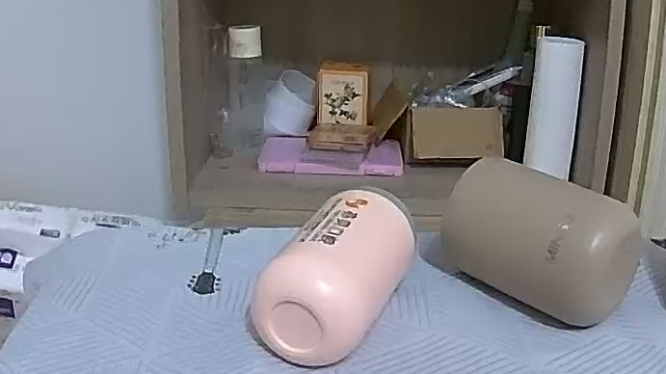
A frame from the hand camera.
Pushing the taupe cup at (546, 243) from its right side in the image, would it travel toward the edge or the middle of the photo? the middle
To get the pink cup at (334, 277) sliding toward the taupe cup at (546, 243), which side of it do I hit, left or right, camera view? left
